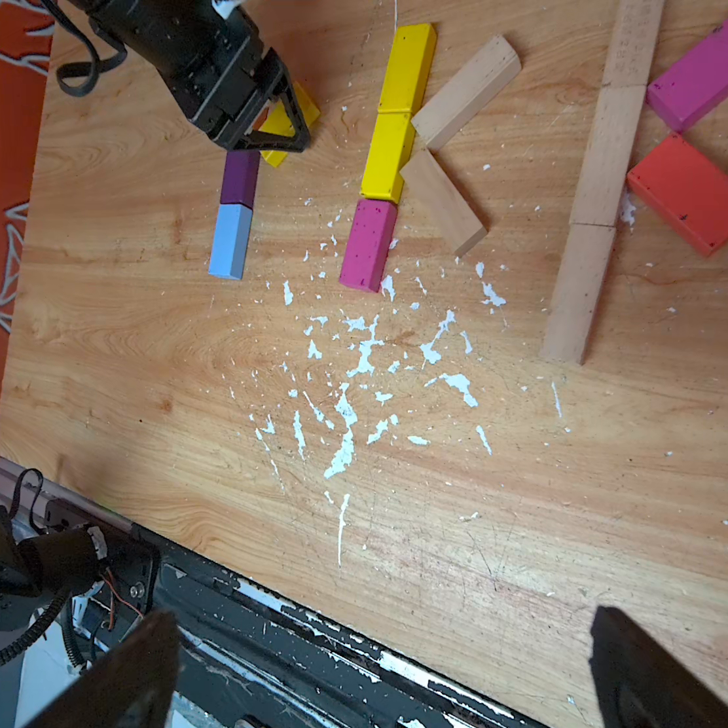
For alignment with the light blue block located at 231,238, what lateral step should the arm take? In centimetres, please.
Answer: left: 14.4 cm
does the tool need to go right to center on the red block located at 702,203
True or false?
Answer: true
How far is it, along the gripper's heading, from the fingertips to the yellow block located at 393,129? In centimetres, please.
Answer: 30.7 cm
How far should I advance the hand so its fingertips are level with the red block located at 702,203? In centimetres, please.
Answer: 18.6 cm
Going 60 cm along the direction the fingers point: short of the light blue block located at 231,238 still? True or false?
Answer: false
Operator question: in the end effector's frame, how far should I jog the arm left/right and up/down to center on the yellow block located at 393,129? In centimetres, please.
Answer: right: 0.1 cm, then up: 10.0 cm
